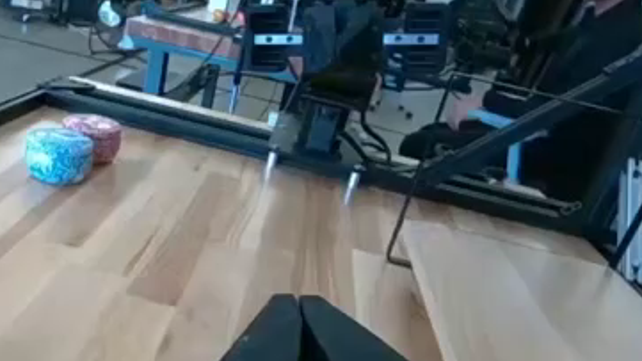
**I need the depth offset of the spot at (57, 191) relative to the spot at (171, 319), please. (in inches) Digits only.**
5.3

**I need the depth offset of the spot at (465, 240) relative to the spot at (358, 354), please. (in inches) Digits only.**
18.1

**I need the depth offset of the spot at (164, 25) relative to the spot at (349, 264), please. (in inches) Digits only.**
50.4

**What's the range from the camera to the spot at (395, 59)? (in inches) Digits only.**
22.5

**What distance is there between the spot at (171, 319) and the spot at (57, 191)? (in inches) Digits only.**
8.5

